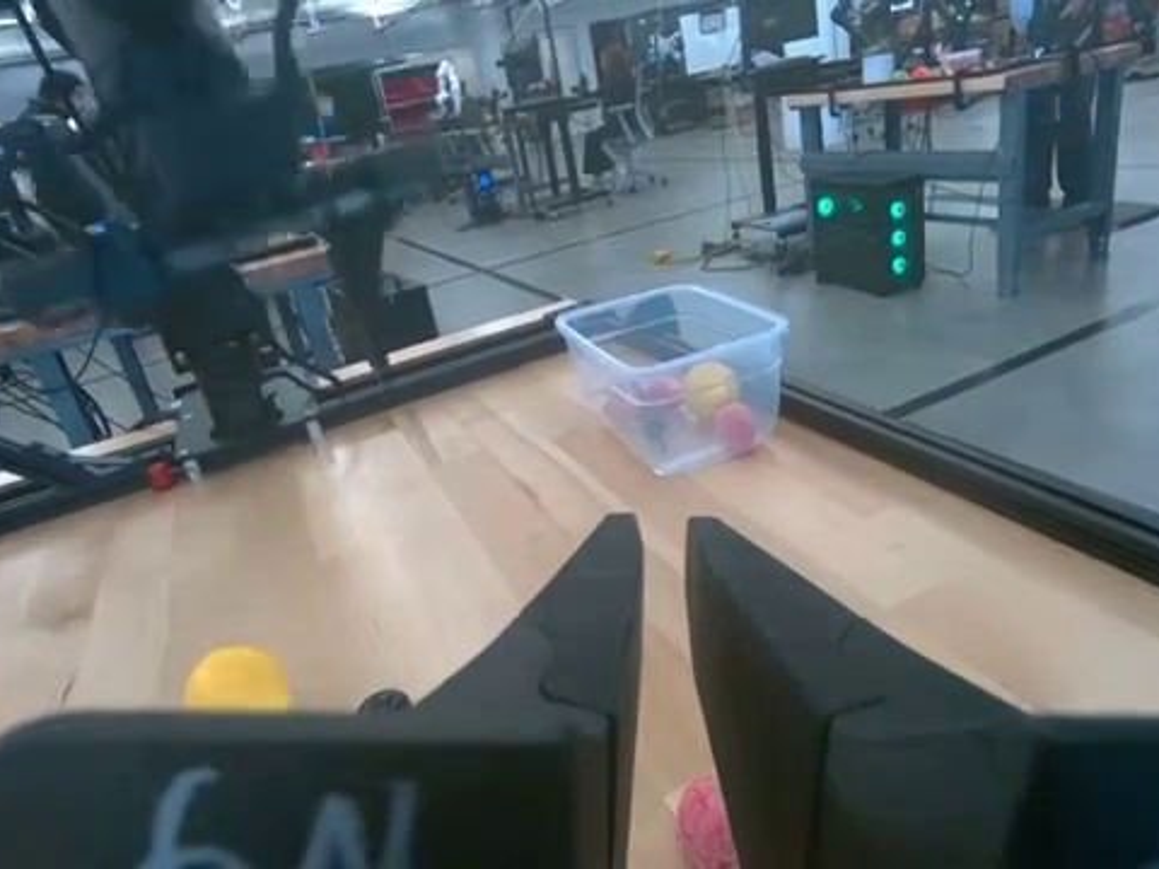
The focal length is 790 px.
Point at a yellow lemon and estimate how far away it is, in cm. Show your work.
Location: (240, 684)
Edge pixels: (189, 679), (286, 679)
Apparent size = 286 - 189 = 97 px
Real size ~ 4.4 cm
Depth = focal length * real size / apparent size = 790 * 4.4 / 97 = 35.8 cm
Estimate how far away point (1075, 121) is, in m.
3.31
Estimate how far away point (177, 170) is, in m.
0.35
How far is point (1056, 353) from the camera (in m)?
2.56
